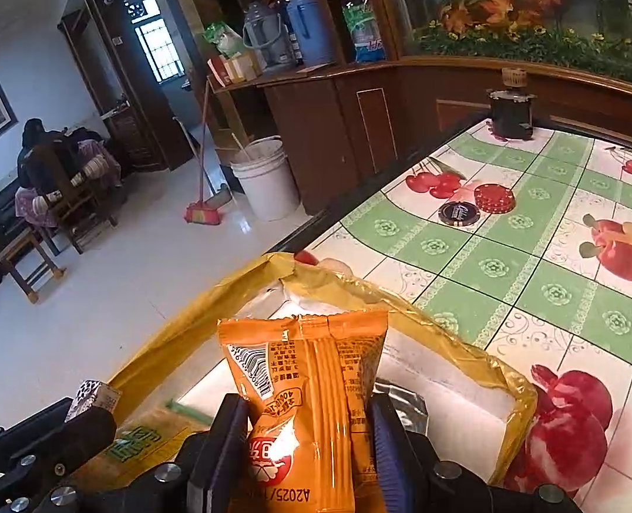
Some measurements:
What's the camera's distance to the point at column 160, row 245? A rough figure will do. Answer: 214 cm
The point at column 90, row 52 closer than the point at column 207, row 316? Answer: no
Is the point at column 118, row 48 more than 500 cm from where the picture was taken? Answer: no
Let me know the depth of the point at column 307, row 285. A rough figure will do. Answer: 22 cm
